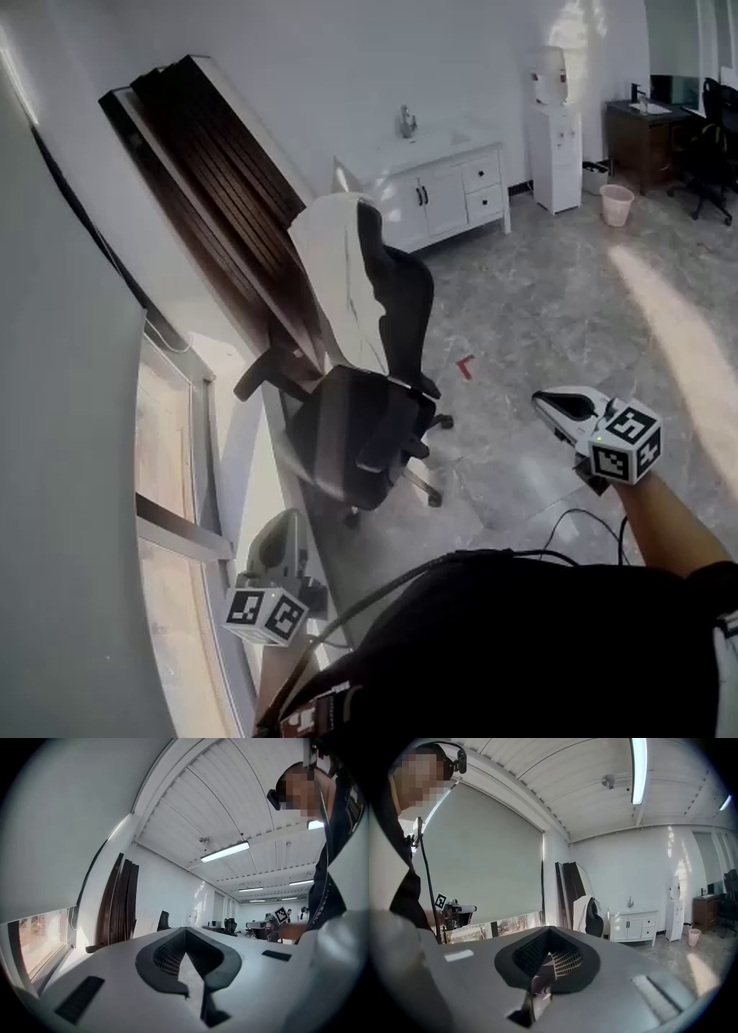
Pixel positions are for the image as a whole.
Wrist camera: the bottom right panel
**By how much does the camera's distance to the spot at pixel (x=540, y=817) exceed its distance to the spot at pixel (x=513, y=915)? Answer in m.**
0.34 metres

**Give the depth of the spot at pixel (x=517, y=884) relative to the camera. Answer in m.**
1.20 metres

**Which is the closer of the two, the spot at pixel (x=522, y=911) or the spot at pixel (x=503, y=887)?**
the spot at pixel (x=503, y=887)

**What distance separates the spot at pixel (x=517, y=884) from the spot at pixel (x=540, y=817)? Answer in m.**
1.31 metres

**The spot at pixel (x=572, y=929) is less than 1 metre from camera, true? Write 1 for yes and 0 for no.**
0

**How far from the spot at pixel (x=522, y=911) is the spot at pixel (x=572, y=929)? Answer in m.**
0.97 metres

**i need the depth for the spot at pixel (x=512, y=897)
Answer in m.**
1.11 metres

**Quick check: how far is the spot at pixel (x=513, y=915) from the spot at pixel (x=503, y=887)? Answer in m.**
0.40 metres

